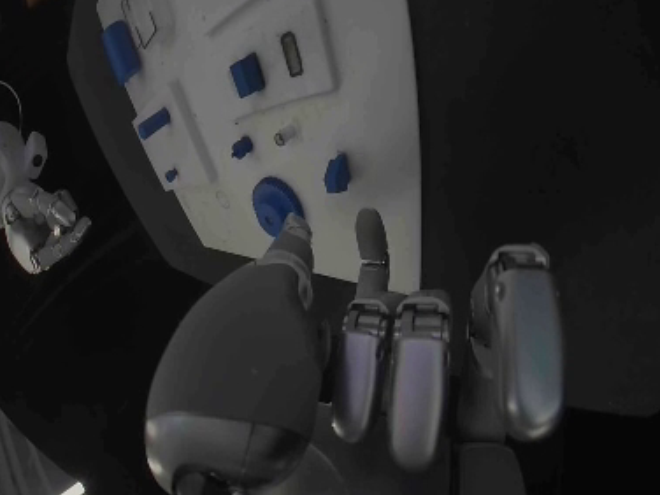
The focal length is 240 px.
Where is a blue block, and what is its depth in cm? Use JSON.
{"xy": [244, 71], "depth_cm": 14.2}
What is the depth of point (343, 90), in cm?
14.5
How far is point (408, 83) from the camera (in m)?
0.123
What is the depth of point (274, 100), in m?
0.165
